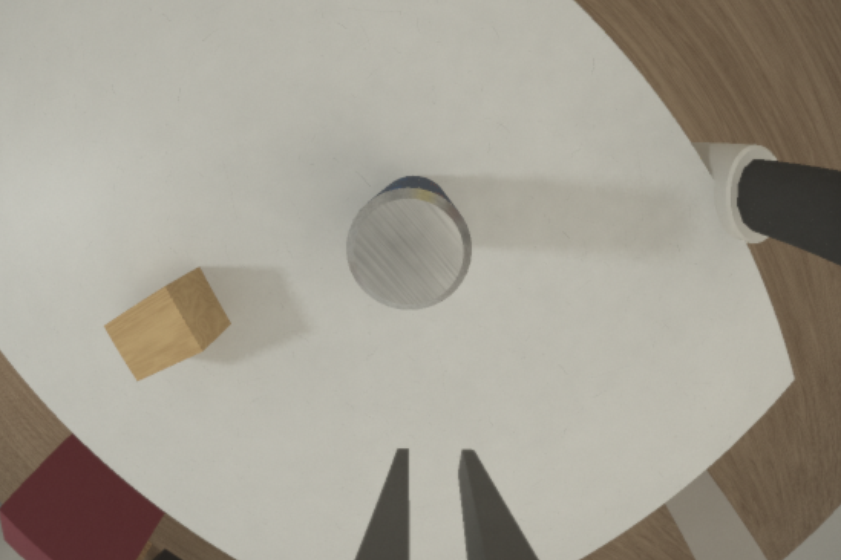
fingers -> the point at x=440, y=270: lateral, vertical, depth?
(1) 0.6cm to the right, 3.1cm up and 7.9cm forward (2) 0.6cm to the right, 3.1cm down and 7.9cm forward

1

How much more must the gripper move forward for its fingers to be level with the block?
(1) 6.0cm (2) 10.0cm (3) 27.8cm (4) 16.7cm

4

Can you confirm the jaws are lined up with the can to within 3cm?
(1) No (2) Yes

1

